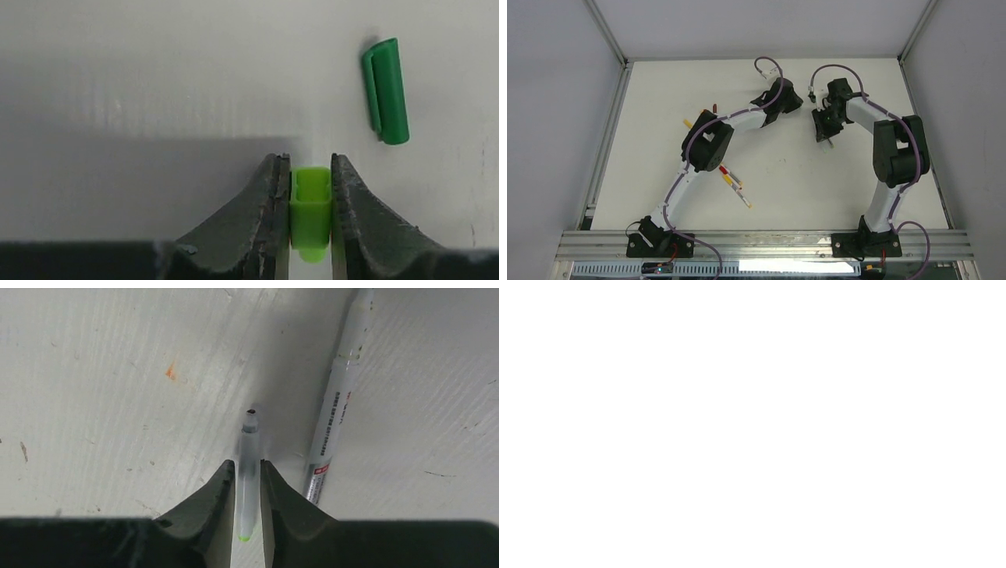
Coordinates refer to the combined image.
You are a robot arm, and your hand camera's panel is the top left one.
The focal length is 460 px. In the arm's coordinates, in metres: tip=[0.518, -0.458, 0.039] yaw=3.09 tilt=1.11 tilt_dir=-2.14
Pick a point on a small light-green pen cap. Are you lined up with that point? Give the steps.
Small light-green pen cap: at (311, 216)
Where the gripper would land if lowered vertically: (291, 162)
Error right in the image ≈ -0.023 m, ignoring height (the point only appears right of the landing spot because of the viewpoint)
Error up in the image ≈ -0.009 m
Image right, in the arm's axes = (cos(yaw), sin(yaw)) = (cos(3.09), sin(3.09)) = (-0.999, 0.052)
Image up, in the arm's axes = (-sin(yaw), cos(yaw)) = (-0.052, -0.999)
Move = error right × image right + error up × image up = -0.023 × (-0.999, 0.052) + (-0.009) × (-0.052, -0.999) = (0.023, 0.008) m
Goal = tip + move = (0.518, -0.458) + (0.023, 0.008) = (0.541, -0.450) m
Distance to move = √(0.023² + 0.008²) = 0.024 m
Lined up (within 0.02 m)? 0.024 ≥ 0.02, so no
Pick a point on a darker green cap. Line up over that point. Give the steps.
Darker green cap: at (384, 91)
Where the gripper would land if lowered vertically: (291, 162)
Error right in the image ≈ 0.038 m
Error up in the image ≈ 0.026 m
Image right, in the arm's axes = (cos(yaw), sin(yaw)) = (cos(3.09), sin(3.09)) = (-0.999, 0.052)
Image up, in the arm's axes = (-sin(yaw), cos(yaw)) = (-0.052, -0.999)
Move = error right × image right + error up × image up = 0.038 × (-0.999, 0.052) + 0.026 × (-0.052, -0.999) = (-0.039, -0.024) m
Goal = tip + move = (0.518, -0.458) + (-0.039, -0.024) = (0.479, -0.482) m
Distance to move = √((-0.039)² + (-0.024)²) = 0.046 m
Lined up before moving (within 0.02 m)? 0.046 ≥ 0.02, so no
